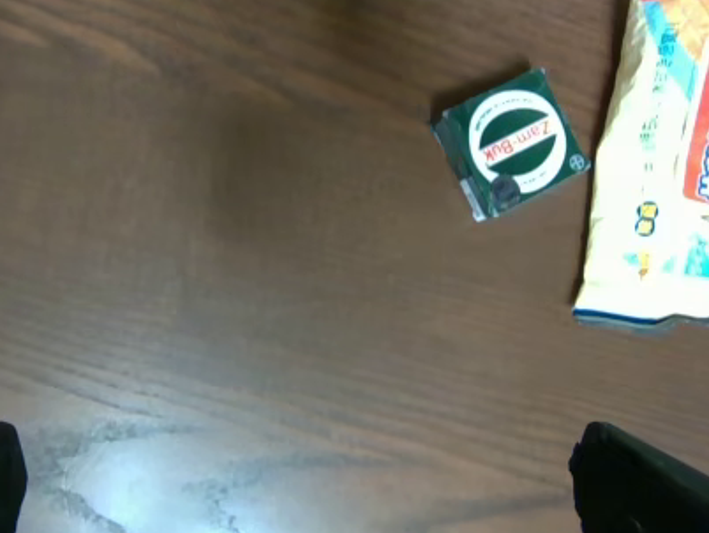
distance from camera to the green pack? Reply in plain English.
Looking through the camera, the green pack is about 30.5 cm away.
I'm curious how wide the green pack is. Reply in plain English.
The green pack is roughly 6.5 cm across.
